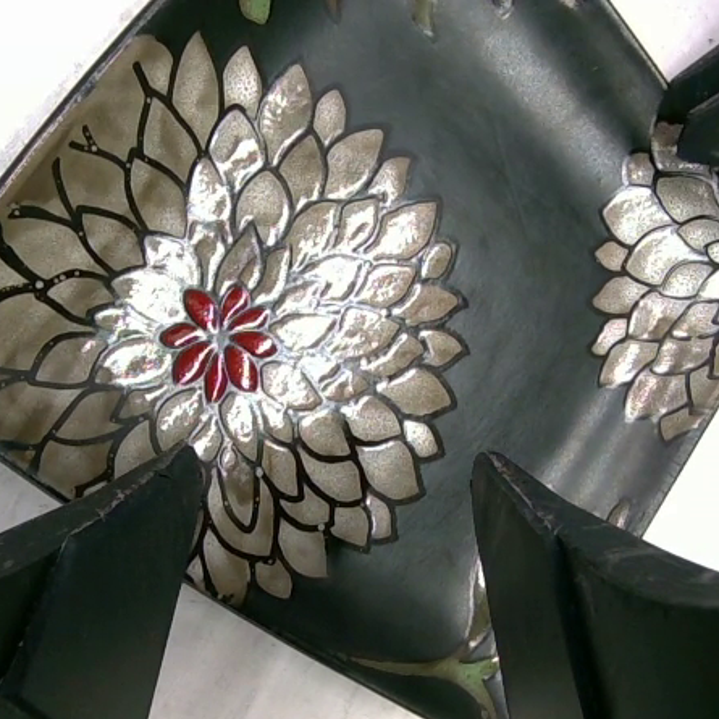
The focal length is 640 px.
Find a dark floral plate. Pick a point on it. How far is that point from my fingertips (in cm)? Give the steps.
Where the fingertips would meet: pixel (331, 465), depth ≈ 14.9 cm
Dark floral plate: pixel (293, 246), depth ≈ 16.5 cm
Forward = object depth − fingertip depth = 16.5 − 14.9 = 1.6 cm
Right of the fingertips ≈ -1.1 cm
Down from the fingertips ≈ -5.5 cm
Distance = √(forward² + right² + down²) = √(1.6² + (-1.1)² + (-5.5)²) = 5.8 cm
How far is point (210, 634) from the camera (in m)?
0.173
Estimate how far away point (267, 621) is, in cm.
17.3
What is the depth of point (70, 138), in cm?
14.3
